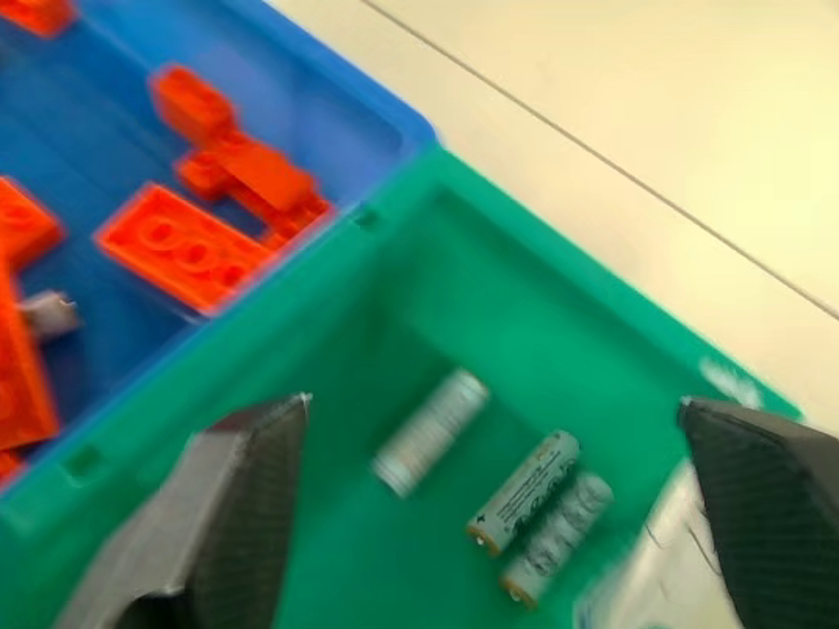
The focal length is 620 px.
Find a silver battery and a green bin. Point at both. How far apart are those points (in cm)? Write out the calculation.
Silver battery: at (426, 437), depth ≈ 21.1 cm
Green bin: at (418, 321), depth ≈ 22.3 cm
Gap across the image ≈ 4.1 cm
Depth gap = 22.3 - 21.1 = 1.2 cm
Distance = √(gap across the image² + depth gap²) = √(4.1² + 1.2²) = 4.3 cm
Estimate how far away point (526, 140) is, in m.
0.28
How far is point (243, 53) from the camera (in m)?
0.22
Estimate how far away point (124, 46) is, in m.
0.26
